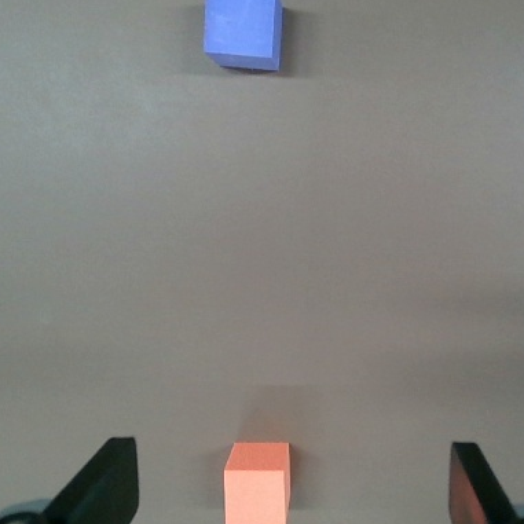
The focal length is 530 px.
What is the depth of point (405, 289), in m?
0.556
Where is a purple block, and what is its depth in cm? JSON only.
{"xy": [244, 24], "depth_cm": 45.9}
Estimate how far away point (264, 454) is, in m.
0.561
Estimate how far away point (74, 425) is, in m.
0.575
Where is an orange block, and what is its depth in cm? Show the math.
Pixel: (257, 484)
Edge pixels: (223, 485), (290, 485)
Apparent size = 290 - 223 = 67 px
Physical size ~ 6.7 cm
Depth = focal length * physical size / apparent size = 530 * 6.7 / 67 = 53.0 cm
